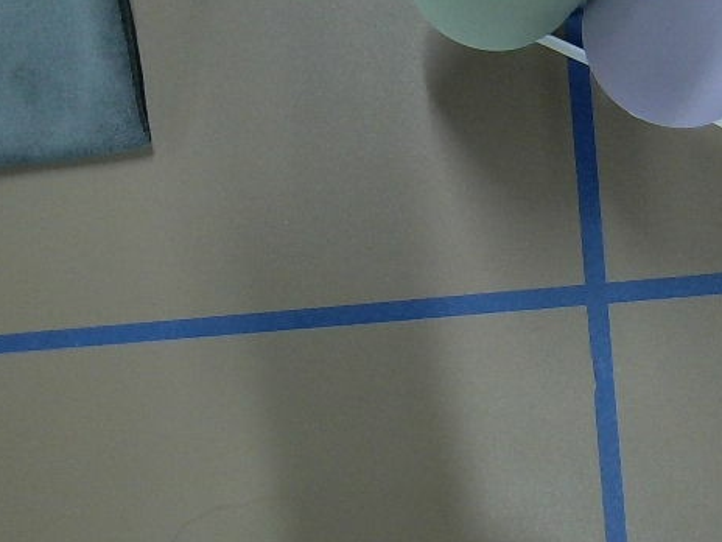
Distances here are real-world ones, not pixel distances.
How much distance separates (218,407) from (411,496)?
0.355 ft

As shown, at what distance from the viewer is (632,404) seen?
1.098 feet

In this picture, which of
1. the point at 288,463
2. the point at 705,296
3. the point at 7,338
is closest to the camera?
the point at 705,296

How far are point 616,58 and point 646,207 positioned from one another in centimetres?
10.1

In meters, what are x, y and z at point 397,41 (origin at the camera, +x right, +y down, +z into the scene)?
(0.018, -0.112, 0.354)

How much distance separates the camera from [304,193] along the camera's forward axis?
364 millimetres

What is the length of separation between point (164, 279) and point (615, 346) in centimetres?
22.9

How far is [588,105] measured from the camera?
33.6 centimetres

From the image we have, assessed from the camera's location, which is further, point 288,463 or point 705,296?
point 288,463

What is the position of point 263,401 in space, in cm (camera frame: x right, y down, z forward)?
(-4.9, 6.6, 37.1)

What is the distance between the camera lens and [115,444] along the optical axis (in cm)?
38.7

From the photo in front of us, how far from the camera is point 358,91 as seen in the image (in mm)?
358

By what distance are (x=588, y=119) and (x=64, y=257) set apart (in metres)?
0.276

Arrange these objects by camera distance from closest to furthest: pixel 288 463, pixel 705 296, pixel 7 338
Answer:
pixel 705 296
pixel 288 463
pixel 7 338

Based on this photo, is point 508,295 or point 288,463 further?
point 288,463

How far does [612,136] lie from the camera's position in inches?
13.16

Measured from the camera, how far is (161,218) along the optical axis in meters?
0.379

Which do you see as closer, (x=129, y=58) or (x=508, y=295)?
(x=508, y=295)

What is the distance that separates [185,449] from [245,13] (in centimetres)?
22.4

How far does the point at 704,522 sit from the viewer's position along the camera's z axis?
0.329 m

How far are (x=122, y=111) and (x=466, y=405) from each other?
0.225m

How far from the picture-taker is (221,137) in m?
0.372

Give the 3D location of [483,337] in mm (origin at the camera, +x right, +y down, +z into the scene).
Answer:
(60, 32, 348)
